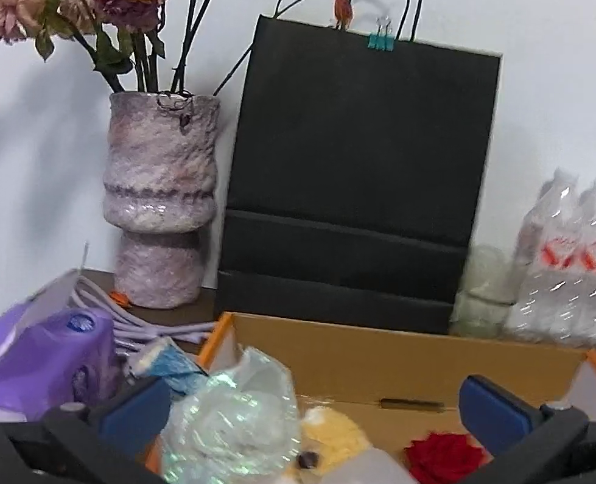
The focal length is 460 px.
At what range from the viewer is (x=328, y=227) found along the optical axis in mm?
457

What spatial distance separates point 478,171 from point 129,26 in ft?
1.192

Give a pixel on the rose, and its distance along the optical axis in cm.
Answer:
(445, 456), 26.7 cm

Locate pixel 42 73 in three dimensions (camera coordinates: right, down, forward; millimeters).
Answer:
(-376, -251, 560)

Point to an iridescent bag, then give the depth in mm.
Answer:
(229, 429), 184 mm

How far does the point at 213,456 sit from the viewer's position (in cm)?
18.1

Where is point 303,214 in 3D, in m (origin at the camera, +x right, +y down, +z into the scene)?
(0.005, -0.028, 0.456)

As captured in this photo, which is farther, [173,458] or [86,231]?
[86,231]

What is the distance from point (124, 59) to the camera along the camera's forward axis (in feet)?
1.413

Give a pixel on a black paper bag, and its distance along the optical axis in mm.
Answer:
(357, 182), 447 mm

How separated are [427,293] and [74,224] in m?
0.490

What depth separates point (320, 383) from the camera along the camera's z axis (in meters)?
0.372

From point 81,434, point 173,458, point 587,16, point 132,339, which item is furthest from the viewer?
point 587,16

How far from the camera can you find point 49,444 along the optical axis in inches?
3.03

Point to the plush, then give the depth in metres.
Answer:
[333,432], 0.256 metres

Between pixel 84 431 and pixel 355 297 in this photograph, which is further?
pixel 355 297

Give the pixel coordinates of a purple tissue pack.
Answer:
(28, 371)

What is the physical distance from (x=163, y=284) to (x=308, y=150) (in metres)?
0.220

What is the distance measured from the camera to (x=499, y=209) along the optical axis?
55.1cm

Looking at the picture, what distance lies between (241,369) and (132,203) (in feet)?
1.037

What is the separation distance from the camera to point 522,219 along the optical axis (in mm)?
550

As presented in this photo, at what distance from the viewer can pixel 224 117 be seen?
0.535 metres
